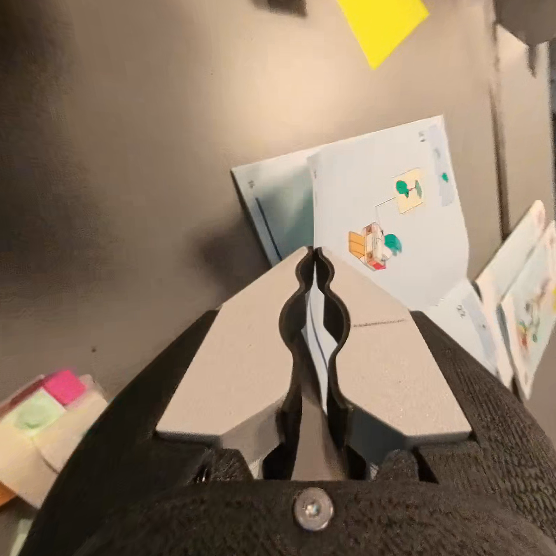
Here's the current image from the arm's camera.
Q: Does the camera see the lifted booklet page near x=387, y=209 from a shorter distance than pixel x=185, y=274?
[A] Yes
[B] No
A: B
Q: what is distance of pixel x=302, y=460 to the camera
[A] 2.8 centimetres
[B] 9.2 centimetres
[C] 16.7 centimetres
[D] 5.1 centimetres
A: C
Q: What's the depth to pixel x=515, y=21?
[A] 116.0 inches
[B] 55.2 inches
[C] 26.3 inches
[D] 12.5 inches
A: D
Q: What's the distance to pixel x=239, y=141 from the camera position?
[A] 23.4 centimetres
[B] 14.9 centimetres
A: B
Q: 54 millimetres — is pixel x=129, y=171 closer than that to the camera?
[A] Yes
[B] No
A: B
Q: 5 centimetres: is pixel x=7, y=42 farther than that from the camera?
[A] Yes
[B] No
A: A
